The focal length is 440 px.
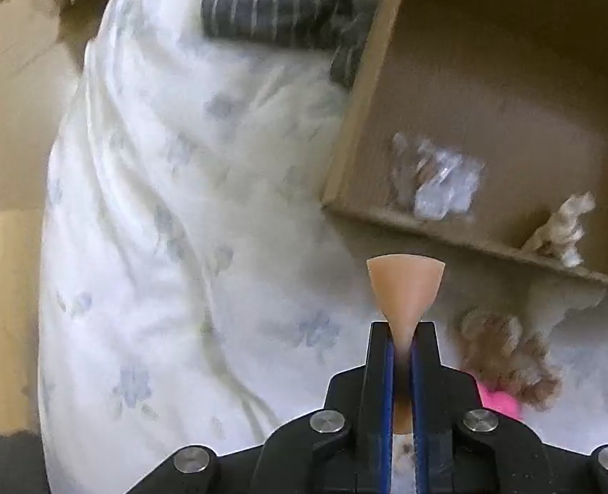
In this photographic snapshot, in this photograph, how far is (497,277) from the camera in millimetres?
286

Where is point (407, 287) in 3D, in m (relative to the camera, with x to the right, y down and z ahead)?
(0.028, 0.011, 0.117)

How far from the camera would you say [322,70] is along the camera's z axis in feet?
1.047

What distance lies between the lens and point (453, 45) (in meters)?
0.288

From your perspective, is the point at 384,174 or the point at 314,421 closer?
the point at 314,421

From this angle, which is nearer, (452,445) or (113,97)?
(452,445)

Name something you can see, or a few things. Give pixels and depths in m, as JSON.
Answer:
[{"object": "bed", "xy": [135, 191], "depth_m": 0.273}]

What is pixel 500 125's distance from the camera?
293mm

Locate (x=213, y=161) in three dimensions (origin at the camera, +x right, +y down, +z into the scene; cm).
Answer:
(-6.1, -5.5, 28.2)

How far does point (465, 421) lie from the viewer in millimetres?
77

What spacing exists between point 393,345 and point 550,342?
0.750ft

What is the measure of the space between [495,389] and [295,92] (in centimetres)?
24.9

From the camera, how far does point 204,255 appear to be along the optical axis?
26.6 centimetres

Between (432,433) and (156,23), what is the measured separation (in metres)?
0.351

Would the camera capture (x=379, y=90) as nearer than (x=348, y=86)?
Yes

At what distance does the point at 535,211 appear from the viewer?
0.966ft

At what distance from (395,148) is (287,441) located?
0.245m

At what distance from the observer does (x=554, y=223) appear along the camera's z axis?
0.266 m
